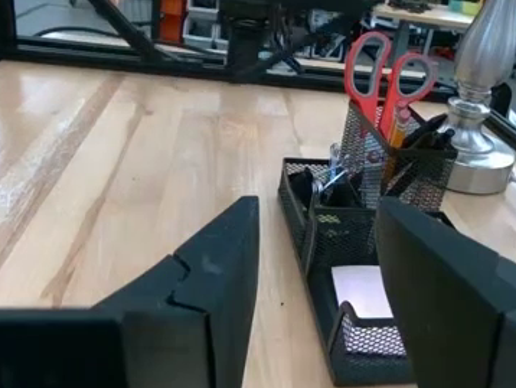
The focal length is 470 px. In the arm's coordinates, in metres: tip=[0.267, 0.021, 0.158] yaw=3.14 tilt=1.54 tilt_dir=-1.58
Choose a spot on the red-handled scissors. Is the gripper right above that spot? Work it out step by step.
Red-handled scissors: at (395, 97)
Spot straight below the gripper: below the picture
Error right in the picture: about 0.103 m
Error up in the picture: about 0.289 m
Picture right, in the arm's axes = (cos(yaw), sin(yaw)) = (cos(3.14), sin(3.14)) = (-1.000, 0.002)
Picture up, in the arm's axes = (-sin(yaw), cos(yaw)) = (-0.002, -1.000)
Move = error right * picture right + error up * picture up = 0.103 * (-1.000, 0.002) + 0.289 * (-0.002, -1.000) = (-0.104, -0.289) m
Goal = tip + move = (0.267, 0.021) + (-0.104, -0.289) = (0.163, -0.268) m
Length of the move = sqrt((-0.104)^2 + (-0.289)^2) = 0.307 m
Lined up (within 0.02 m)? 0.307 >= 0.02, so no
